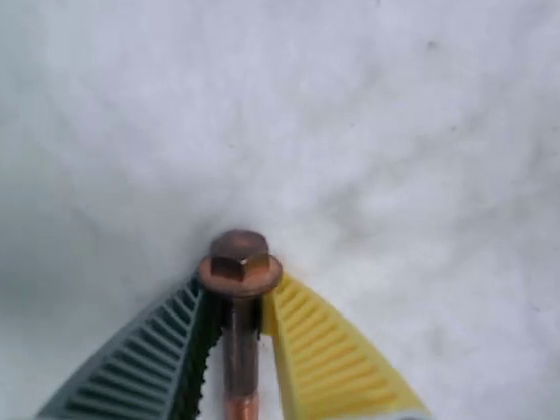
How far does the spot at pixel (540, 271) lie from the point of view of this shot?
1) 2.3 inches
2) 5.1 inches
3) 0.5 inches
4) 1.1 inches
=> 2) 5.1 inches
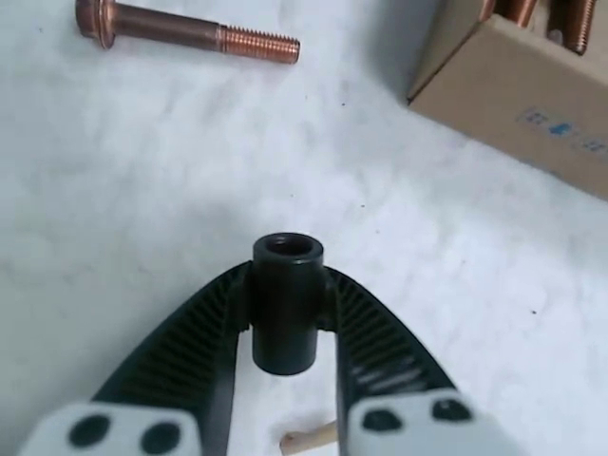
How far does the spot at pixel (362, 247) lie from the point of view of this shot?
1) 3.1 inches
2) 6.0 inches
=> 2) 6.0 inches
